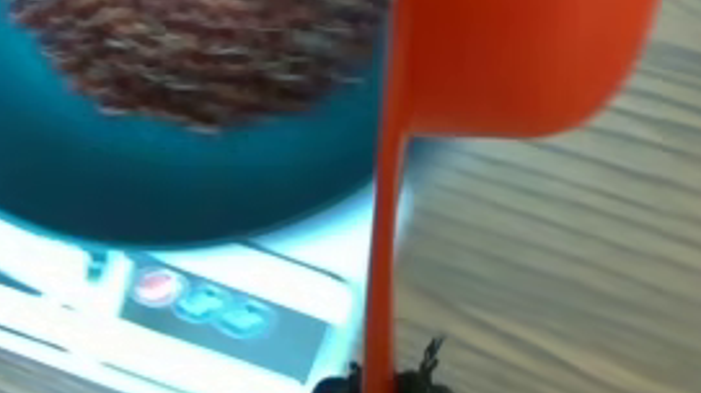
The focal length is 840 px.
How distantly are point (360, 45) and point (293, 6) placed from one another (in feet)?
0.07

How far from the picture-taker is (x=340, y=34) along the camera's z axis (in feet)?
0.76

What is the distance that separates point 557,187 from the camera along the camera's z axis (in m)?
0.28

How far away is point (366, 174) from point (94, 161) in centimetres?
7.6

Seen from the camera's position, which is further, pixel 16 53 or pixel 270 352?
pixel 270 352

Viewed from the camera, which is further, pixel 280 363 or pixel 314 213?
pixel 280 363

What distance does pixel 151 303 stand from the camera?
0.896 feet

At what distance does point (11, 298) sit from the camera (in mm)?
276

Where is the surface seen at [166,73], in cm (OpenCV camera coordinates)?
(-5.1, -3.4, 23.5)

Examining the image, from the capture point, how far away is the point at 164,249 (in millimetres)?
184

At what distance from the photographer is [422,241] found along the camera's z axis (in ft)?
0.94

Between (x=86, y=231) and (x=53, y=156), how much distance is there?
3.7cm

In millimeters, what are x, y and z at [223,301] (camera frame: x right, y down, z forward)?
(-39, 32, 271)

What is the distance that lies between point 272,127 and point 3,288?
107 mm

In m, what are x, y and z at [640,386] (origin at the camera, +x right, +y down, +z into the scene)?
(0.101, 0.066, 0.293)

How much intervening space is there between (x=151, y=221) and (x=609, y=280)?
165 mm

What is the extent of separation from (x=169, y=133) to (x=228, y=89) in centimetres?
2.0

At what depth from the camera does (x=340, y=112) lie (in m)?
0.23

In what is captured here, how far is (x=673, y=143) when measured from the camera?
0.922 feet

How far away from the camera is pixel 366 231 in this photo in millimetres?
264

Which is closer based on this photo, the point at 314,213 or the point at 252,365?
the point at 314,213

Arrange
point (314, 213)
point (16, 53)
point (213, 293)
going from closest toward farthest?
1. point (314, 213)
2. point (16, 53)
3. point (213, 293)

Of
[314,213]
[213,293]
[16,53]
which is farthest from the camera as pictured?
[213,293]
